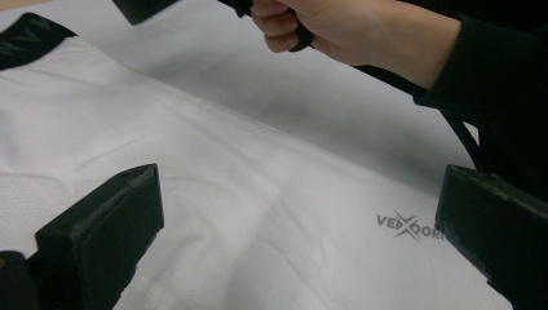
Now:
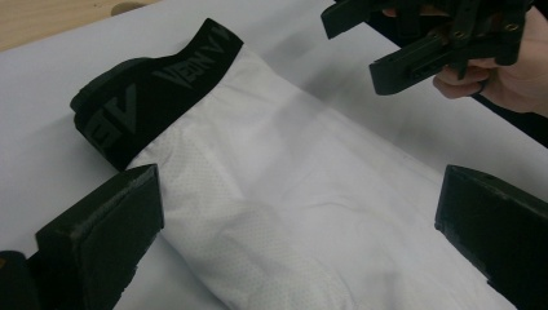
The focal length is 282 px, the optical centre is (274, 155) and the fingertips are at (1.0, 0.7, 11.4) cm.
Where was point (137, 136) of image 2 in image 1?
out of view
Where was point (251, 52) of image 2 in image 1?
[84, 42]
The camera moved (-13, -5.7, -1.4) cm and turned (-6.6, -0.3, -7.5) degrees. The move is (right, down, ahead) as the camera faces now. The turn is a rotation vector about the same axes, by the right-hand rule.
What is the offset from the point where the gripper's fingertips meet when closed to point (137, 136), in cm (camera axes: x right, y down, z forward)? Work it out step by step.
In image 1: out of view, so can't triangulate
Estimated depth ≈ 14.1 cm
Right of the camera = (x - centre x) × depth / focal length = (137 - 274) × 14.1 / 282 = -6.9 cm
Down from the camera = (y - centre y) × depth / focal length = (136 - 155) × 14.1 / 282 = -0.9 cm
From the fingertips = (right, down, depth) - fingertips = (-6.9, -0.9, 14.1) - (1.0, 0.7, 11.4) = (-7.9, -1.6, 2.7) cm
Is that point where the fingertips would close? no
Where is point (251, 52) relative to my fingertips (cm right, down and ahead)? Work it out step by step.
In image 1: (84, 42)
Lens distortion: small
Corrected for the turn = (84, 42) rotated by (6.6, 0.3, 7.5) degrees = (94, -23)
Shift in x = 94 - 251 = -157 px
Pixels from centre = 94 - 274 = -180 px
Depth = (focal length × move right - pixels from centre × move ahead) / shift = (282 × (-13) - (-180) × (-1.4)) / (-157) = (-3666 - 252) / (-157) = -3918 / (-157) = 25.0 cm
Right of the camera = (x - centre x) × depth / focal length = (251 - 274) × 25.0 / 282 = -2.0 cm
Down from the camera = (y - centre y) × depth / focal length = (52 - 155) × 25.0 / 282 = -9.1 cm
From the fingertips = (right, down, depth) - fingertips = (-2.0, -9.1, 25.0) - (1.0, 0.7, 11.4) = (-3.0, -9.8, 13.6) cm
Is that point where the fingertips would close? no
